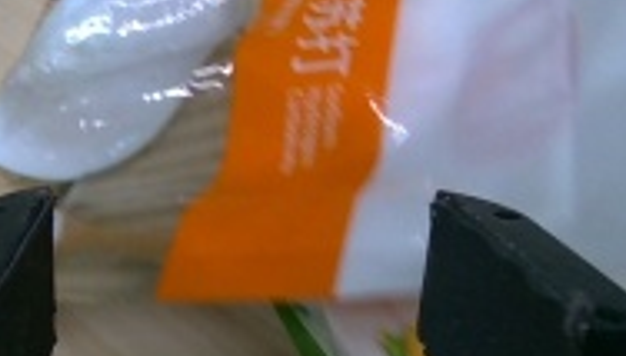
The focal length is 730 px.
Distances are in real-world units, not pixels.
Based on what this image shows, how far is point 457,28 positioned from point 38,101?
0.109 meters

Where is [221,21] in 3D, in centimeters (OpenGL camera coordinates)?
(-2.4, 4.0, -18.5)

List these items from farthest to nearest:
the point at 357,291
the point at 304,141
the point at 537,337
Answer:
the point at 304,141, the point at 357,291, the point at 537,337

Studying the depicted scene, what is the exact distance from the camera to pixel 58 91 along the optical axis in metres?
0.189

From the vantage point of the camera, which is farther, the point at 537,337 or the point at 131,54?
the point at 131,54

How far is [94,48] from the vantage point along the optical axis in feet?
0.622

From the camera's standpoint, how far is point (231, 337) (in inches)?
7.43

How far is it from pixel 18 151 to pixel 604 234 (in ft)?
0.463

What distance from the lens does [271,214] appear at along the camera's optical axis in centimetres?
16.1

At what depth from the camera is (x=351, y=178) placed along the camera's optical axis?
6.40 inches

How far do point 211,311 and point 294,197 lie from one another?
0.162 ft

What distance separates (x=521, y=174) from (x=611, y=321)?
88 millimetres

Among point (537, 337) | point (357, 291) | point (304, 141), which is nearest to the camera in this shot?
point (537, 337)

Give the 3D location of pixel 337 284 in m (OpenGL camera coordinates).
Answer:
(0.004, -0.021, -0.148)

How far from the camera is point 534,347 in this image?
0.266 feet

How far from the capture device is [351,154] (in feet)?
0.542

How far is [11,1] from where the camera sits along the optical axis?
26.6cm

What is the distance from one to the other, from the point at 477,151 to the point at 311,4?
55mm

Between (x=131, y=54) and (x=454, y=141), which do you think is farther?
(x=131, y=54)

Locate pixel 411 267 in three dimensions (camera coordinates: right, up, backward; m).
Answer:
(0.018, -0.017, -0.143)

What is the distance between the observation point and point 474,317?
0.304ft

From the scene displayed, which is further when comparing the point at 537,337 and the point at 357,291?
the point at 357,291

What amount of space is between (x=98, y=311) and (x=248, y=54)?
81mm
